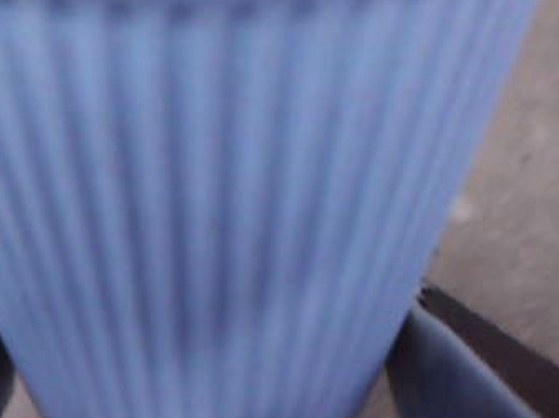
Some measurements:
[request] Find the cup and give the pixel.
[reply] (191, 156)
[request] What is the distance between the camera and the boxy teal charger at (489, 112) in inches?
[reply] not in this picture
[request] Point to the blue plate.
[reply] can't see any blue plate
